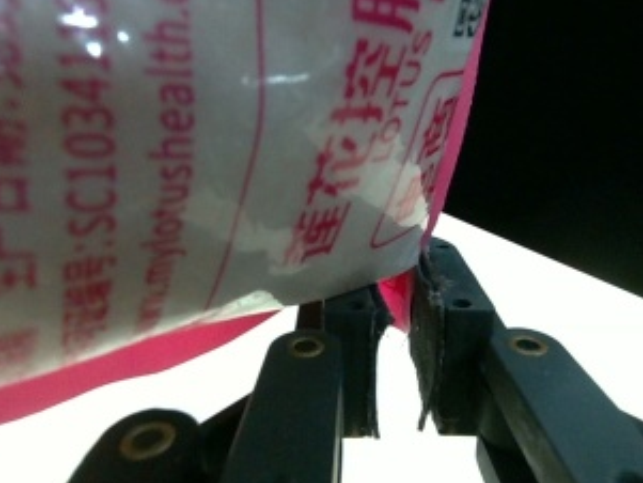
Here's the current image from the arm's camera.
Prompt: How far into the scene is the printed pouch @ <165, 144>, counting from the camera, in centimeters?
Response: Roughly 5 centimeters.

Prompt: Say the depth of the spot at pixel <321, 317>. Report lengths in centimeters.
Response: Roughly 8 centimeters.

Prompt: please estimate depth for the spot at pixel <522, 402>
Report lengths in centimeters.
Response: Roughly 6 centimeters.

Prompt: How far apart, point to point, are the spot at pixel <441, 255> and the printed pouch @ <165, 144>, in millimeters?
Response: Roughly 63 millimeters.

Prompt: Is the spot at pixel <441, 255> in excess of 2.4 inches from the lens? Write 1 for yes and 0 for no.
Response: 1

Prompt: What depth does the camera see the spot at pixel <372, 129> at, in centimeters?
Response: Roughly 7 centimeters.

